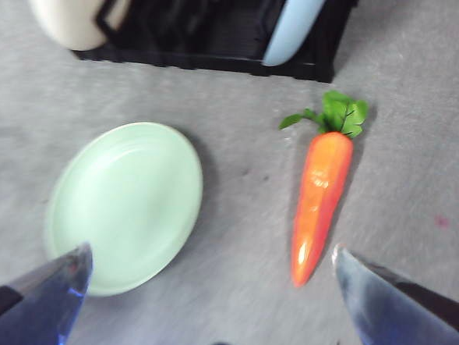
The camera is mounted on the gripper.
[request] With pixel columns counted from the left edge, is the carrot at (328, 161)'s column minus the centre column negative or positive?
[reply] positive
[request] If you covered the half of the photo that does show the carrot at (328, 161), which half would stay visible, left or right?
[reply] left
